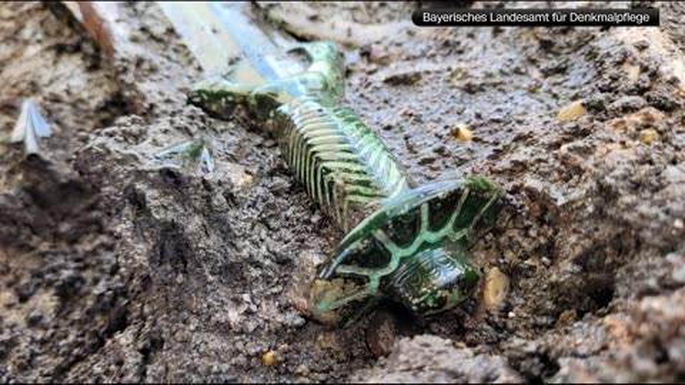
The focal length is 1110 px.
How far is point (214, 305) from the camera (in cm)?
25.9
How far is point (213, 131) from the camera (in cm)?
30.4
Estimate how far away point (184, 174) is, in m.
0.277
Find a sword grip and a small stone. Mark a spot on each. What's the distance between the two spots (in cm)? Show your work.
Sword grip: pixel (316, 136), depth ~ 27.8 cm
Small stone: pixel (495, 288), depth ~ 25.6 cm
Difference across the image ~ 5.6 cm
Depth difference = 27.8 - 25.6 = 2.2 cm
Straight-line distance = sqrt(difference across the image**2 + depth difference**2) = sqrt(5.6**2 + 2.2**2) = 6.0 cm
